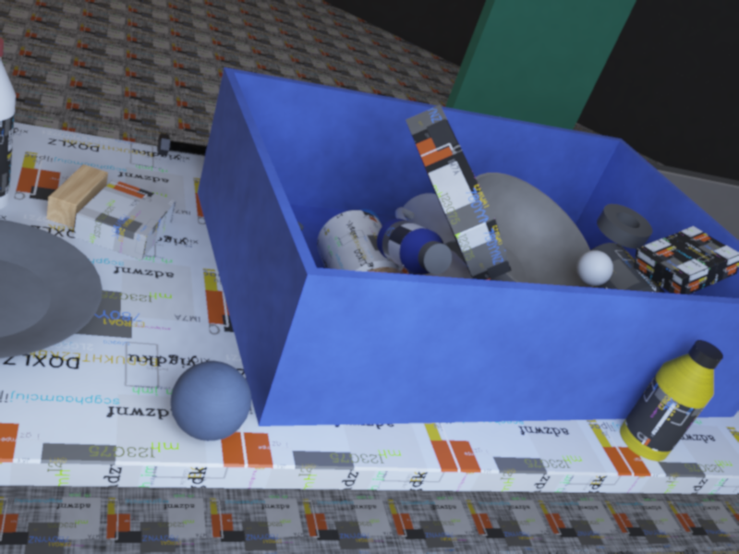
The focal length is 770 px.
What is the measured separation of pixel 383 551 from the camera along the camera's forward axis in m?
1.402

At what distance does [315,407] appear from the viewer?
0.693m

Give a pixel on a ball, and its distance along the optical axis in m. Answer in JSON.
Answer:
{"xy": [594, 268], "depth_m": 0.856}

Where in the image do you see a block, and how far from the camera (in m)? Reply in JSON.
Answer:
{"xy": [75, 194], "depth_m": 0.839}

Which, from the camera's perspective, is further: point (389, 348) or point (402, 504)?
point (402, 504)

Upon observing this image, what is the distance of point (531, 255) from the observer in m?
0.952

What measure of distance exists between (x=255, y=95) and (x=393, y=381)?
1.336 ft

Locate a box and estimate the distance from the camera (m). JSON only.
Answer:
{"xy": [125, 219], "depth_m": 0.828}

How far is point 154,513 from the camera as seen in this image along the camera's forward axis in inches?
51.94

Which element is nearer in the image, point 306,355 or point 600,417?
point 306,355

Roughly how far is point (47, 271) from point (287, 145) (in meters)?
0.341

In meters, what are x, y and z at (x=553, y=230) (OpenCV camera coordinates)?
(0.229, -0.058, 0.954)

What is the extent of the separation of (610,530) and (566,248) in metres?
0.927

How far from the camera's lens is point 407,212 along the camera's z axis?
988 millimetres

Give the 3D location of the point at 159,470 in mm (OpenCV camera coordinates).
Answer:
(-170, 157, 623)

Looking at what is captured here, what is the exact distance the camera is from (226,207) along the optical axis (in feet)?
2.751

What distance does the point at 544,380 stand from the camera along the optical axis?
77.4 centimetres

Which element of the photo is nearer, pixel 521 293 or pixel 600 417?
pixel 521 293

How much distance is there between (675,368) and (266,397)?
1.364 ft

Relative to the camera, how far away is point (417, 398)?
72.9 centimetres
